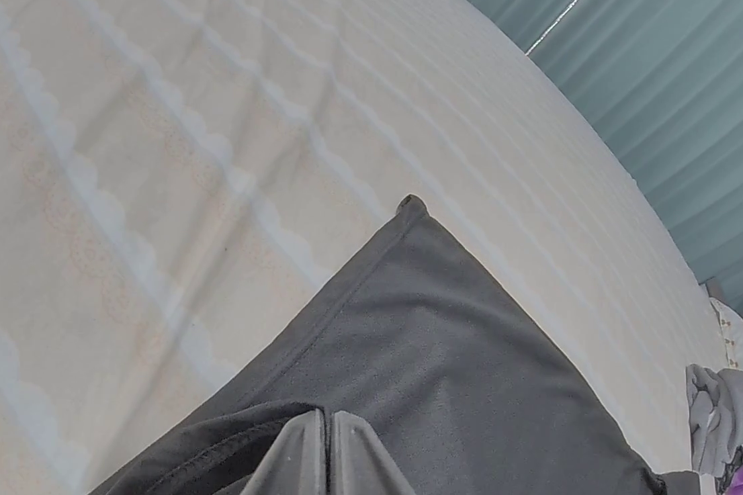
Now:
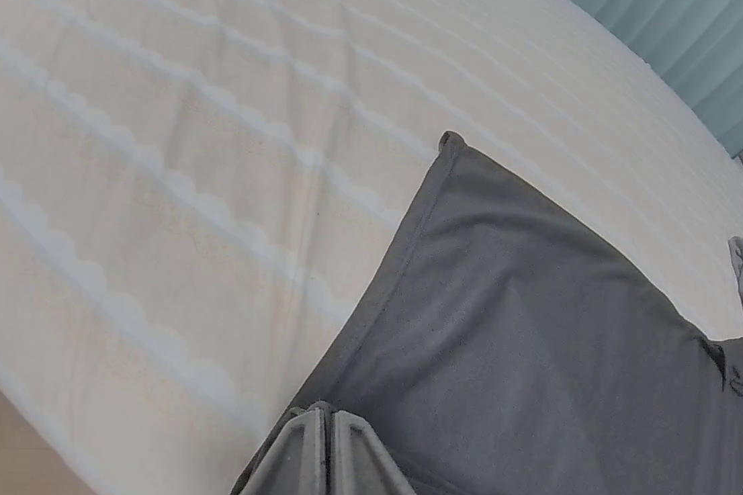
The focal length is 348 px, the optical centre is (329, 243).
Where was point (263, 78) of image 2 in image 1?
[223, 87]
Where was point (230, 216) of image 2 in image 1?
[122, 225]
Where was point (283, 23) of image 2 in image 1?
[270, 41]
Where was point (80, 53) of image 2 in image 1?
[50, 12]
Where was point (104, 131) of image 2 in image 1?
[32, 95]
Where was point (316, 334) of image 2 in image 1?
[177, 394]
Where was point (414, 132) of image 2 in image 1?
[373, 187]
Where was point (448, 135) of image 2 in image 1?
[410, 199]
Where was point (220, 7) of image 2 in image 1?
[211, 9]
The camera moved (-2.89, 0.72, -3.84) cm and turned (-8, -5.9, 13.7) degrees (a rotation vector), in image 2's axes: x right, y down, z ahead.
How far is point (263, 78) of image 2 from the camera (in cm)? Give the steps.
Same point in image 1: (223, 87)
Lens distortion: too large to triangulate
Depth by eye ≈ 26.7 cm
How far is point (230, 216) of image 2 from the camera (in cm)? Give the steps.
Same point in image 1: (122, 225)
Lens distortion: too large to triangulate
Depth by eye ≈ 20.6 cm
